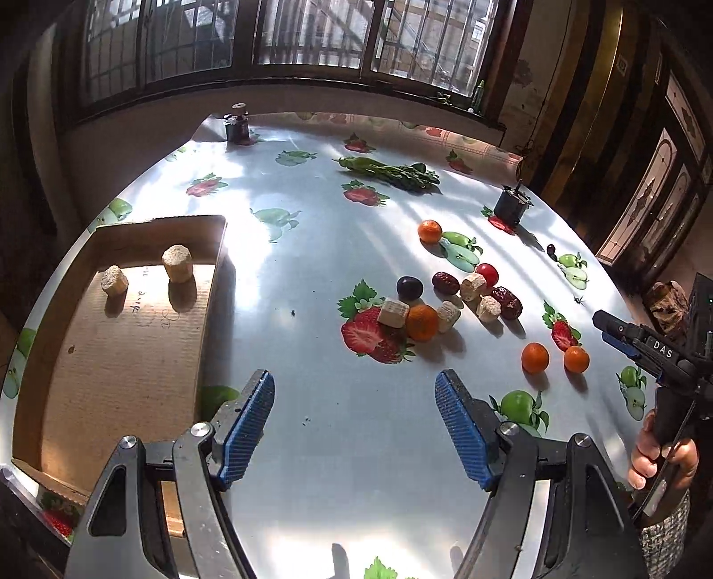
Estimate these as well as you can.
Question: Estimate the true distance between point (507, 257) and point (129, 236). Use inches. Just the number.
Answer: 21.0

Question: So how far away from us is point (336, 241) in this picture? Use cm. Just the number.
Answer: 32.8

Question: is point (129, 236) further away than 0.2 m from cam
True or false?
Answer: true

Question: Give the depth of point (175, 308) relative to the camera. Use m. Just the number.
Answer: 0.224

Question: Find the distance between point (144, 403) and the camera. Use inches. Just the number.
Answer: 6.3

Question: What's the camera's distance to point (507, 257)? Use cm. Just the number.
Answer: 38.0

